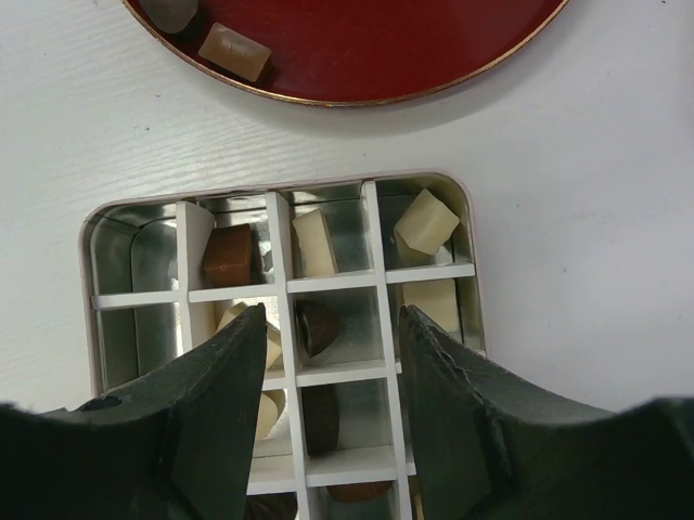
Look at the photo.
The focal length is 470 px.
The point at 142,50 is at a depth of 27 cm.
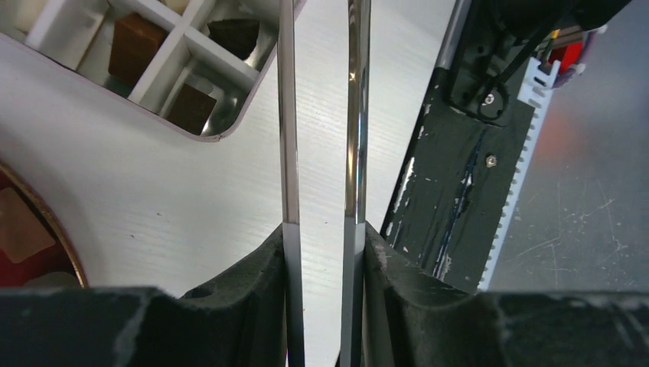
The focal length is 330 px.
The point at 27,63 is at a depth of 18 cm.
